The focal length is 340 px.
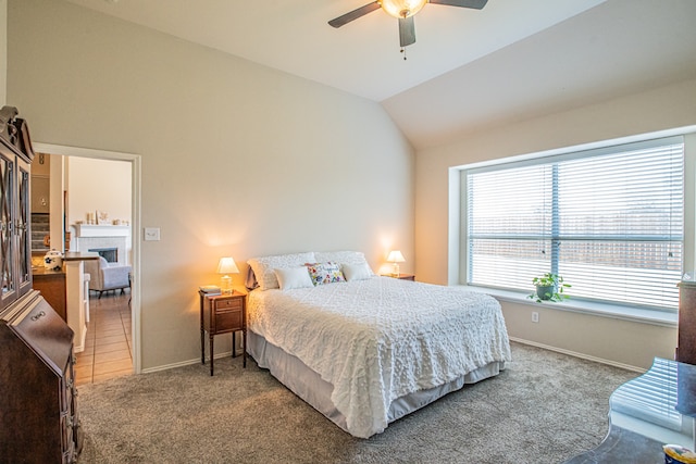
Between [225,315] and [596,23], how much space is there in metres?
4.09

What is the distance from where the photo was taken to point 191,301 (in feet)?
11.3

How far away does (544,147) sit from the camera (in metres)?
3.93

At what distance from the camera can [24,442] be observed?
1342 millimetres

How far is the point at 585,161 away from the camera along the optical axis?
388cm

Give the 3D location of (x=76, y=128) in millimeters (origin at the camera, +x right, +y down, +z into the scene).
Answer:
(-2249, -856, 2855)

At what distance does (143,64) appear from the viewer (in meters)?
3.13

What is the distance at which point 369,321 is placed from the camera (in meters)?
2.31

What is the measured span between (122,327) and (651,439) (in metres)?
5.33

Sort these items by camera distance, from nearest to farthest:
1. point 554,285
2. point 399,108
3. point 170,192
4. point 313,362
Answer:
point 313,362 → point 170,192 → point 554,285 → point 399,108

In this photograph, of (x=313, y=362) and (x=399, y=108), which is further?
(x=399, y=108)

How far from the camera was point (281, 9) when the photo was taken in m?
2.82

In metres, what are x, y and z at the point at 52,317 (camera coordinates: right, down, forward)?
(-1.55, 0.45, 1.81)

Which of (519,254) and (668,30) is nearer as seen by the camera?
(668,30)

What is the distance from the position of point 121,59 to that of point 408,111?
11.0 feet

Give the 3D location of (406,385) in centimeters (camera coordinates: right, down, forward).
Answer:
(38, 100, 226)

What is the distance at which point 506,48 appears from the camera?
341cm

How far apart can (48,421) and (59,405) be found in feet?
0.19

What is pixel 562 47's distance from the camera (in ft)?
10.4

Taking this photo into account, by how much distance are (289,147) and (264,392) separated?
8.62ft

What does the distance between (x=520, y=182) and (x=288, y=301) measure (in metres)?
3.38

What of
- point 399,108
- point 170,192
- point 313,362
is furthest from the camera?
point 399,108
